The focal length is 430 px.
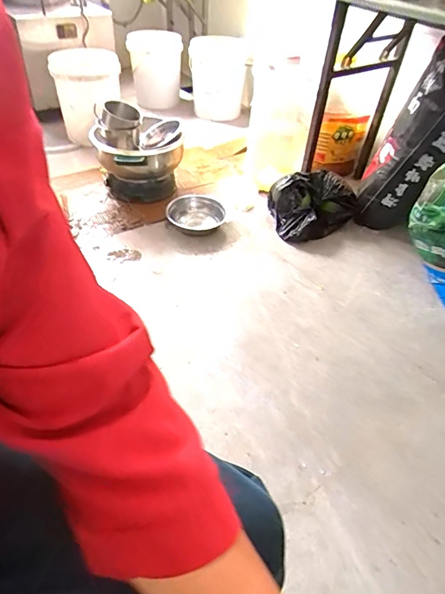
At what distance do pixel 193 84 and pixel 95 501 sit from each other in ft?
7.854

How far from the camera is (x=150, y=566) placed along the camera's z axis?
10.72 inches

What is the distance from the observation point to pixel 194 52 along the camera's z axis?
86.32 inches

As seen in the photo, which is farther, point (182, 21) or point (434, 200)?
point (182, 21)

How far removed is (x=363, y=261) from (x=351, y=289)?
153 millimetres

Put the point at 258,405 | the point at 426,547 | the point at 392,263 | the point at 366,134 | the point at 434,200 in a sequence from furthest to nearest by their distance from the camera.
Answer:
the point at 366,134, the point at 392,263, the point at 434,200, the point at 258,405, the point at 426,547

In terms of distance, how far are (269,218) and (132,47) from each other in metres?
1.400

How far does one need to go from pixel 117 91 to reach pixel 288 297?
1.455m

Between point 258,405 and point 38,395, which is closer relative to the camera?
point 38,395

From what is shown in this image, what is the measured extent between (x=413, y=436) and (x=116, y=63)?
6.634 ft

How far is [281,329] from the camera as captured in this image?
1.224m

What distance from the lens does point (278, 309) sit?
4.160 feet

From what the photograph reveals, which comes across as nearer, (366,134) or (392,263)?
(392,263)

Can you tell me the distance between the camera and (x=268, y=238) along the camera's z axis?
5.055 ft

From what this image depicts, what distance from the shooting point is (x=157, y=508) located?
0.264m

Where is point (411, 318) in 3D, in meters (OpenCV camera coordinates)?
(0.554, 0.062, 1.254)

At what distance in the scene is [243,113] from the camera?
2098mm

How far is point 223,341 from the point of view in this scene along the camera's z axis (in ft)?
3.938

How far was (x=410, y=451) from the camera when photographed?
93.2 centimetres

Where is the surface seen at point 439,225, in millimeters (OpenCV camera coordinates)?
(622, -204, 1220)

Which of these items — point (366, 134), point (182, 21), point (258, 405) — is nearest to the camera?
point (258, 405)

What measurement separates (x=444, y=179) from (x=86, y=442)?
47.95 inches

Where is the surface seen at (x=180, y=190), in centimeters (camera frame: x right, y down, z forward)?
(-17.2, -43.6, 174.4)
